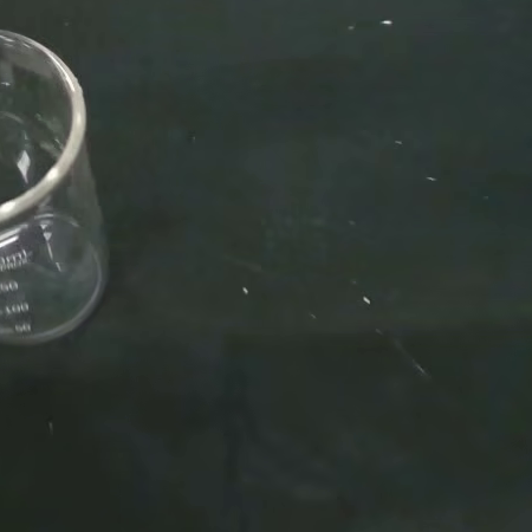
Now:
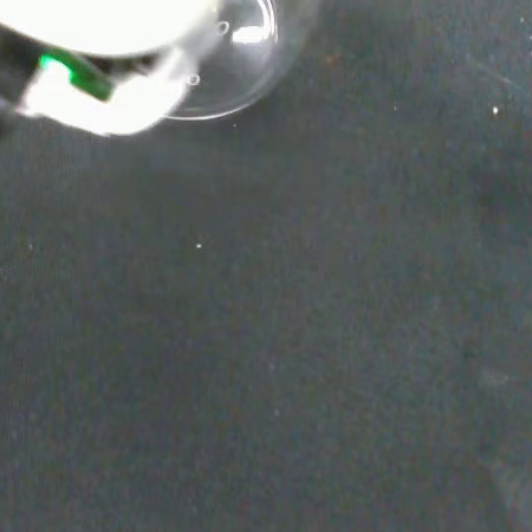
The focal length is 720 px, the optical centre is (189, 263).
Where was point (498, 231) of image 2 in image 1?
[256, 371]
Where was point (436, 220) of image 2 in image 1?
[213, 372]
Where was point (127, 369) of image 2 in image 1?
[13, 512]
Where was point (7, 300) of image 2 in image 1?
out of view
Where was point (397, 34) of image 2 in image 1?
[180, 250]
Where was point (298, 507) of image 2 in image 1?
out of view
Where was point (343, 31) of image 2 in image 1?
[143, 255]
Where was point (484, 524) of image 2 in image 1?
out of view
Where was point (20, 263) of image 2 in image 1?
out of view
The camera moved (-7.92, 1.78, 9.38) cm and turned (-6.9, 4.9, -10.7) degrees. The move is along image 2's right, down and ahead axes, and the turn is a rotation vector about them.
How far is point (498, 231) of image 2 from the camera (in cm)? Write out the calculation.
Match in image 1: (256, 371)
Lens distortion: small
Without the rotation = (256, 371) rotated by (6.9, -4.9, 10.7) degrees = (181, 288)
Disparity in x = 181 - 498 = -317 px
Pixels from centre = 181 - 189 = -8 px
Depth = (focal length * move right - pixels from centre * move ahead) / disparity = (720 * (-7.92) - (-8) * 9.38) / (-317) = (-5702.4 - (-75.04)) / (-317) = -5627.36 / (-317) = 17.8 cm
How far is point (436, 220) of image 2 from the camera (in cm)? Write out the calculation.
Match in image 1: (213, 372)
Lens distortion: small
Without the rotation = (213, 372) rotated by (6.9, -4.9, 10.7) degrees = (139, 282)
Disparity in x = 139 - 436 = -297 px
Pixels from centre = 139 - 189 = -50 px
Depth = (focal length * move right - pixels from centre * move ahead) / disparity = (720 * (-7.92) - (-50) * 9.38) / (-297) = (-5702.4 - (-469)) / (-297) = -5233.4 / (-297) = 17.6 cm
